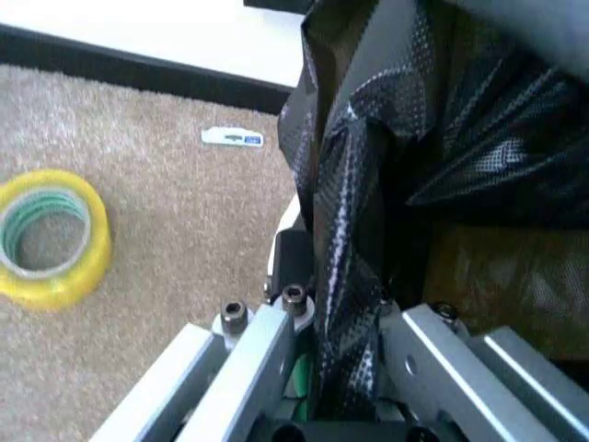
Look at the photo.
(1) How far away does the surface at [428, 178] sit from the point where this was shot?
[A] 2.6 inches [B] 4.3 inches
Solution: B
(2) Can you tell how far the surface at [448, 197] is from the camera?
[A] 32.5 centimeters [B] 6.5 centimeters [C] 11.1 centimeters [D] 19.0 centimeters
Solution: C
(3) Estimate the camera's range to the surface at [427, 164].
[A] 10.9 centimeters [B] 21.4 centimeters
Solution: A
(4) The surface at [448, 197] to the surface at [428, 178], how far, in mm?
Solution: 10 millimeters
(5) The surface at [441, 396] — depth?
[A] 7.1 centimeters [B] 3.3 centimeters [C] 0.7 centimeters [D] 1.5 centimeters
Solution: A
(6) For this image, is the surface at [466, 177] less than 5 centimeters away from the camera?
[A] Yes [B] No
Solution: B
